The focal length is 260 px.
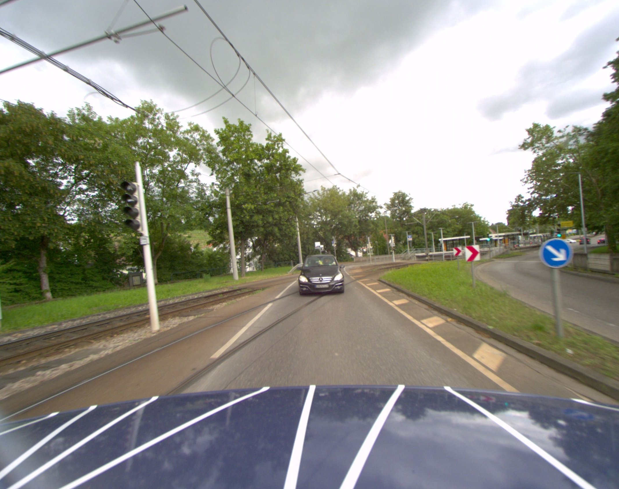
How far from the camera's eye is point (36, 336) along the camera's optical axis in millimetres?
7725

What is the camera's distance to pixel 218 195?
20.2m

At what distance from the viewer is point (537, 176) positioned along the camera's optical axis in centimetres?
2810

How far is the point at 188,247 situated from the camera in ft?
93.2

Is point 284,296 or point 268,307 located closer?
point 268,307

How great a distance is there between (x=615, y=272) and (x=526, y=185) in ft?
91.1

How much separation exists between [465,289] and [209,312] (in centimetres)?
917

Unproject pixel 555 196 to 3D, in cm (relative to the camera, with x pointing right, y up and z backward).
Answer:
(2486, 479, -2634)

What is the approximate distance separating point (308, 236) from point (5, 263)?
3131cm

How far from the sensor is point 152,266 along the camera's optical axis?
77.1 feet

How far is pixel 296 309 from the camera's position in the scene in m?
8.24

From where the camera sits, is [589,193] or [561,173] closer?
[561,173]

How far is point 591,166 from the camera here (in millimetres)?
11572

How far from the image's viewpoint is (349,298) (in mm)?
10471

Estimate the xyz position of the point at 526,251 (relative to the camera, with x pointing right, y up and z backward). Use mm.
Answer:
(44511, -1430, -53180)

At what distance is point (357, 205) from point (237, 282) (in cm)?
4039

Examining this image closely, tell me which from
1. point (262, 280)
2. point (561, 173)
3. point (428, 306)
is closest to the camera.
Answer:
point (428, 306)

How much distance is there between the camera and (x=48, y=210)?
1412 centimetres

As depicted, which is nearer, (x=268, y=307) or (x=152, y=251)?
(x=268, y=307)

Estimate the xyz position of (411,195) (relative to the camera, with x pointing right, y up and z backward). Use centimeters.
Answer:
(2366, 1127, -6098)

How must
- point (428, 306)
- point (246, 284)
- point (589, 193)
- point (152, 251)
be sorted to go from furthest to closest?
1. point (589, 193)
2. point (152, 251)
3. point (246, 284)
4. point (428, 306)

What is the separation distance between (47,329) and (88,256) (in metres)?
13.5

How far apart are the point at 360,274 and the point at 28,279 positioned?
23.5 metres
